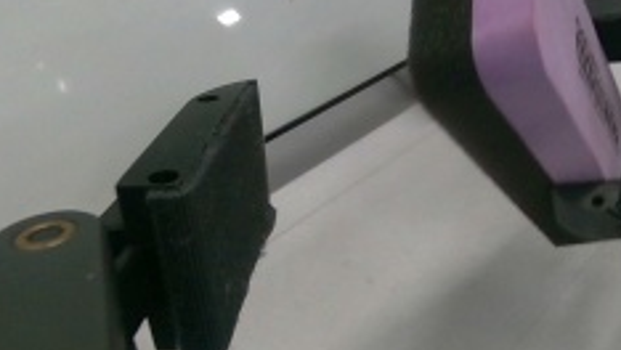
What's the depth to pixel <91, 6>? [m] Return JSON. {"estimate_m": 0.185}
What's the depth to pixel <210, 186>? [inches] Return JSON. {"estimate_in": 3.3}
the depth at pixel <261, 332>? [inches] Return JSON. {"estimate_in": 8.1}
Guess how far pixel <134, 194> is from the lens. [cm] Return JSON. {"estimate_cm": 8.1}
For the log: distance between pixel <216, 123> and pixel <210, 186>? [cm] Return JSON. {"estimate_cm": 1.4}
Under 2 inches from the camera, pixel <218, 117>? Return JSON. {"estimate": false}
